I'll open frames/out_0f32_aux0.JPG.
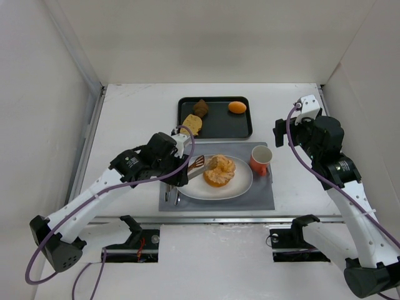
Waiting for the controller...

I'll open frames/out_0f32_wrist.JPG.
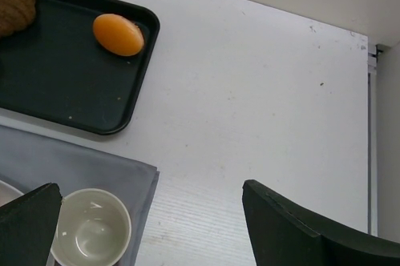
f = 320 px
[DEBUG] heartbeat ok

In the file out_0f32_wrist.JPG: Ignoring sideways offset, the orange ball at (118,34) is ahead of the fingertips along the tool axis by 35.0 centimetres.
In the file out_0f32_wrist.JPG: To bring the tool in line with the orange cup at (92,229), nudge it left.
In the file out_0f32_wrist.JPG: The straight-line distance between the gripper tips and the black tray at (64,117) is 34.1 centimetres.
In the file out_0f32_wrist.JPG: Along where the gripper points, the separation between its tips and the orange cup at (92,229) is 7.6 centimetres.
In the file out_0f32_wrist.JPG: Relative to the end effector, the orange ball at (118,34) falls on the left.
